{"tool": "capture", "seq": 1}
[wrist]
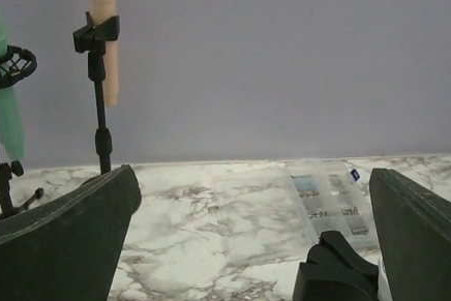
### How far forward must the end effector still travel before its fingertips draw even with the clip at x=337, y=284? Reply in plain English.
The along-axis distance from the fingertips to the clip at x=337, y=284 works out to 1.1 cm.

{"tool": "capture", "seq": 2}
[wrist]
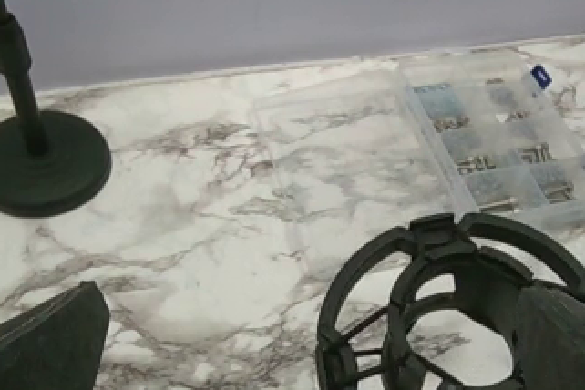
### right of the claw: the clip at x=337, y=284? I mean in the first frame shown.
yes

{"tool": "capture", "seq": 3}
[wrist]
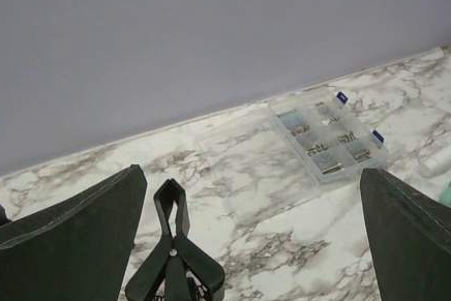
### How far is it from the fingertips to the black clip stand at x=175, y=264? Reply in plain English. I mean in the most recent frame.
The distance separating the black clip stand at x=175, y=264 from the fingertips is 10.0 cm.

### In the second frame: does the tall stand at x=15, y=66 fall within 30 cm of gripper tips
no

